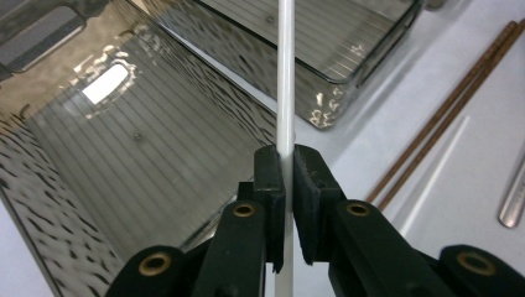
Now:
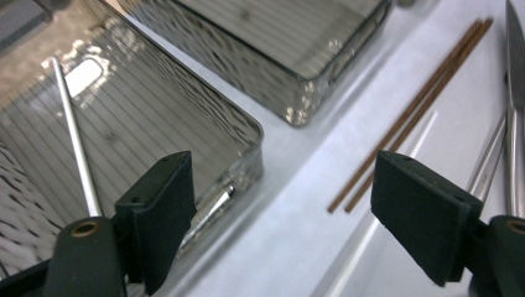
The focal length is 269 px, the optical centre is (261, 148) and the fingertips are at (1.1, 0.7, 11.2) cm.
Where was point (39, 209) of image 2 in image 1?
[71, 207]
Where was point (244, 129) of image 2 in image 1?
[273, 131]
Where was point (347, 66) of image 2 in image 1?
[374, 69]
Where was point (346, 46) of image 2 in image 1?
[376, 49]
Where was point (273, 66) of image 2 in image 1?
[303, 69]
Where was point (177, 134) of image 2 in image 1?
[203, 136]
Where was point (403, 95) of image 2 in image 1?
[432, 99]
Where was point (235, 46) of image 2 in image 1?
[264, 49]
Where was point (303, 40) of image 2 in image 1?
[328, 43]
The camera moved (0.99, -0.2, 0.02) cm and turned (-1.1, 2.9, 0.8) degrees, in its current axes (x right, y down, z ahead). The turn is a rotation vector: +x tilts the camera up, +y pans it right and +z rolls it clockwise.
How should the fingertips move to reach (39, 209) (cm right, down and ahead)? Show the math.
Match in image 1: (71, 207)
Lens distortion: small
Without the rotation = (71, 207) rotated by (1.1, -2.9, -0.8) degrees = (52, 207)
Parallax in x = 52 − 39 = 13 px
Pixels from centre = 52 − 261 = -209 px
Depth = (focal length × move right − pixels from centre × move ahead) / parallax = (269 × 0.99 − (-209) × 0.02) / 13 = (266.31 − (-4.18)) / 13 = 270.49 / 13 = 20.8 cm
Right of the camera ≈ -17.4 cm
Down from the camera ≈ 4.8 cm
From the fingertips = (right, down, depth) − fingertips = (-17.4, 4.8, 20.8) − (1.1, 0.7, 11.2) = (-18.5, 4.1, 9.6) cm
Between the fingers? no
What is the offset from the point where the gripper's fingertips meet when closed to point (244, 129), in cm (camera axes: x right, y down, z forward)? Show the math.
Match in image 1: (273, 131)
Lens distortion: small
Without the rotation = (273, 131) rotated by (1.1, -2.9, -0.8) degrees = (259, 126)
Parallax in x = 259 − 244 = 15 px
Pixels from centre = 259 − 261 = -2 px
Depth = (focal length × move right − pixels from centre × move ahead) / parallax = (269 × 0.99 − (-2) × 0.02) / 15 = (266.31 − (-0.04)) / 15 = 266.35 / 15 = 17.8 cm
Right of the camera = (x − centre x) × depth / focal length = (244 − 261) × 17.8 / 269 = -1.1 cm
Down from the camera = (y − centre y) × depth / focal length = (129 − 148) × 17.8 / 269 = -1.3 cm
From the fingertips = (right, down, depth) − fingertips = (-1.1, -1.3, 17.8) − (1.1, 0.7, 11.2) = (-2.2, -2.0, 6.6) cm
Between the fingers? no
